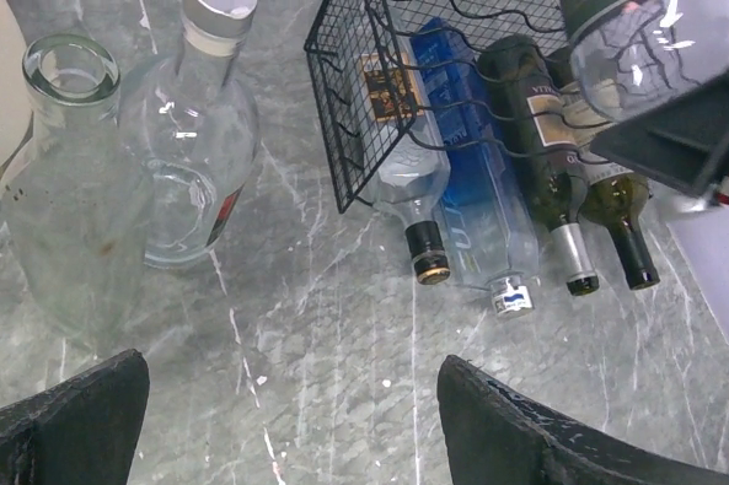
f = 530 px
With a reach of 0.15 metres from the fingertips, would the gripper be able to touch the black cap seen at (x=427, y=249) without moving the arm? no
To reach where the capped round bottle seen at (x=193, y=135) sits, must the blue bottle seen at (x=470, y=160) move closer to the camera or farther from the camera? closer
Against the black cap seen at (x=427, y=249), is the capped round bottle seen at (x=193, y=135) positioned right or left in this shot? left
Going sideways, which direction moves the gripper toward the blue bottle seen at (x=470, y=160): right or left? right
Which way does the blue bottle seen at (x=470, y=160) have to go in the picture to reach the black cap seen at (x=427, y=249)? Up or down? down
